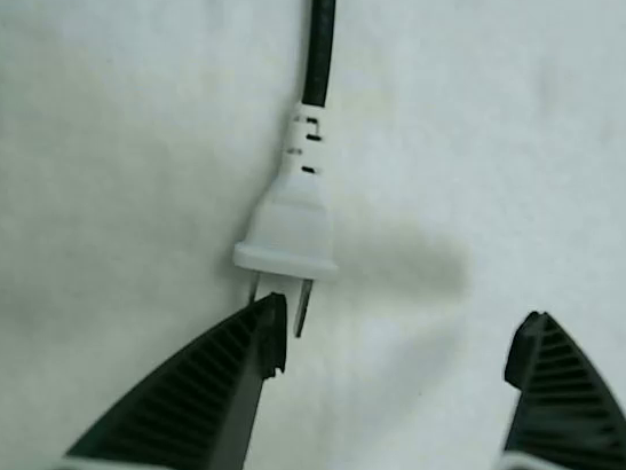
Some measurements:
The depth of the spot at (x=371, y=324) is 13.3 cm.
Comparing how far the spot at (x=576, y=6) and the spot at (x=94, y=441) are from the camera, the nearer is the spot at (x=94, y=441).
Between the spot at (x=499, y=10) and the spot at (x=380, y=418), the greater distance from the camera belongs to the spot at (x=380, y=418).
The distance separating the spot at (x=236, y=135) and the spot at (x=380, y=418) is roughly 8.4 cm.
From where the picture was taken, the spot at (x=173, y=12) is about 11.2 cm away.
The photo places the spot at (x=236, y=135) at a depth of 11.9 cm.
